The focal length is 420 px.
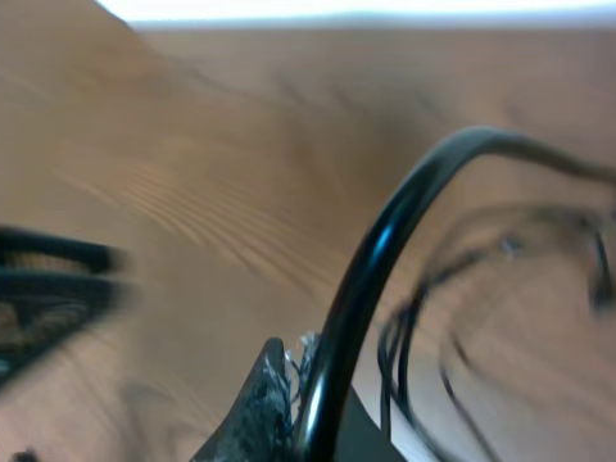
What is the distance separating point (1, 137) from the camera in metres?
0.76

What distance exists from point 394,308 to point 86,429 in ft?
1.50

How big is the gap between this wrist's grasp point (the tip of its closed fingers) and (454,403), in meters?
0.31

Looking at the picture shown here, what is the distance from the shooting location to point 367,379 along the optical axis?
0.40 metres

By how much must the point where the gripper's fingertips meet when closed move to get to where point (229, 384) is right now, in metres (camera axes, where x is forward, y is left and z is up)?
(0.371, 0.084, -0.138)

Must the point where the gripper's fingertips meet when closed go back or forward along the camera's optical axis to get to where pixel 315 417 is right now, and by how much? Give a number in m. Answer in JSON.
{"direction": "back", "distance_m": 0.029}

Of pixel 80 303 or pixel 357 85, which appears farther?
pixel 357 85

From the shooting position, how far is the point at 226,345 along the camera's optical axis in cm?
48.2

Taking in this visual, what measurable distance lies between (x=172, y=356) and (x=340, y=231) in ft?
0.87

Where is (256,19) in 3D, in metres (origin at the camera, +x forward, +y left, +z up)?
(0.633, 0.080, 0.325)

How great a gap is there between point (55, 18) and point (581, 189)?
90.2 cm

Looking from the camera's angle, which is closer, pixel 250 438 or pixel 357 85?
pixel 250 438

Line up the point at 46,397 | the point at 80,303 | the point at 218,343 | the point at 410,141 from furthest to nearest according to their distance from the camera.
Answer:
the point at 46,397, the point at 218,343, the point at 410,141, the point at 80,303

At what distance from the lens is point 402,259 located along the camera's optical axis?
1.355 ft

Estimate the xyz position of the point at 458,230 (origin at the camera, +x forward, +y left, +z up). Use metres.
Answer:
(0.396, -0.140, 0.001)

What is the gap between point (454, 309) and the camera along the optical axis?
377mm

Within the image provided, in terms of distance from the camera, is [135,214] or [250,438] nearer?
[250,438]

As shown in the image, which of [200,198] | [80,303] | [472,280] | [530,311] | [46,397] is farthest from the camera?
[46,397]

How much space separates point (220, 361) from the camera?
48.1 centimetres

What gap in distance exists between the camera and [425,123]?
445mm

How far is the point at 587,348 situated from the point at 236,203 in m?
0.39

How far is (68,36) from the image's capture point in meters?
0.79

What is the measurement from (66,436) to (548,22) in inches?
30.46

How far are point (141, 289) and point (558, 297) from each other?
498 millimetres

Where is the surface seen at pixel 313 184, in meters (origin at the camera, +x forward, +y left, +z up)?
(0.491, -0.006, 0.055)

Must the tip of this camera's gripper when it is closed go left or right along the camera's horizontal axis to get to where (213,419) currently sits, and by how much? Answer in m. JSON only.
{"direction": "left", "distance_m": 0.101}

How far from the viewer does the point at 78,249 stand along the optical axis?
25.3cm
